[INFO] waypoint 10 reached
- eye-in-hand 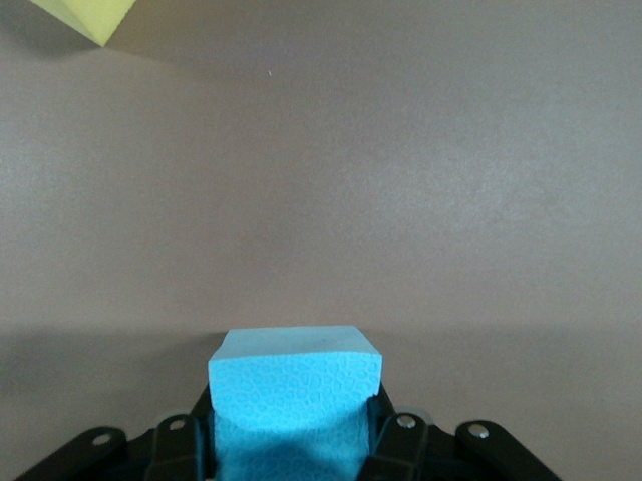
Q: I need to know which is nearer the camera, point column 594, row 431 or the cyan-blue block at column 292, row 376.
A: the cyan-blue block at column 292, row 376
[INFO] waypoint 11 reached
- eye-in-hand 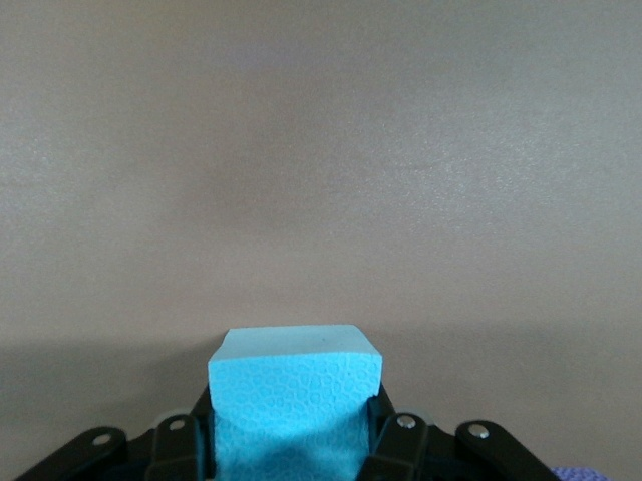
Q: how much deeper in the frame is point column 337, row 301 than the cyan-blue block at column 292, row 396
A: Depth difference is 67 millimeters.
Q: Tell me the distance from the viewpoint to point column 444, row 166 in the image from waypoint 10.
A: Maybe 219 millimeters.
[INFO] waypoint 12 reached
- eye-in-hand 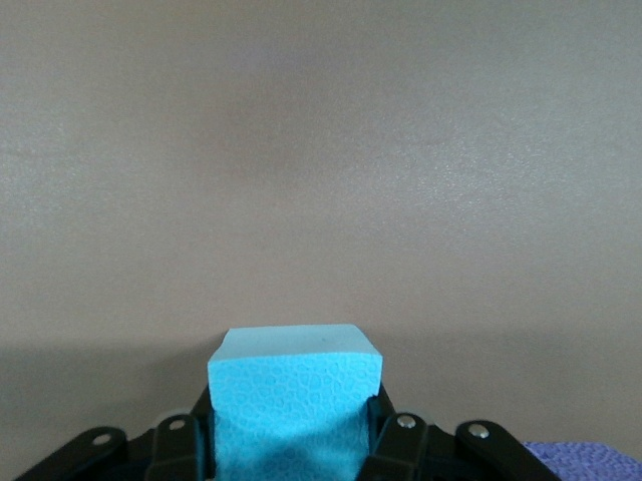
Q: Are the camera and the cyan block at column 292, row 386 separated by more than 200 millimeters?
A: no
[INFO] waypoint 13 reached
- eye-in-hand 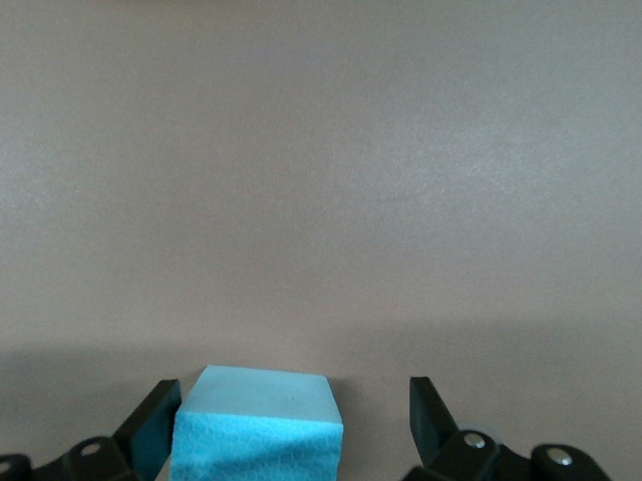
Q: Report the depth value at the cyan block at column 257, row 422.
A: Close to 138 millimeters.
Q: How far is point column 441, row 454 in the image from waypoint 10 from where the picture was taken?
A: 105 millimeters.
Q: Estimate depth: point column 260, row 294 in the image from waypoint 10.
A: Depth: 209 millimeters.
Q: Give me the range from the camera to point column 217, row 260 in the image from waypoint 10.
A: 208 millimeters or so.
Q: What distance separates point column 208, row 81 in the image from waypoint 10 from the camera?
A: Close to 210 millimeters.
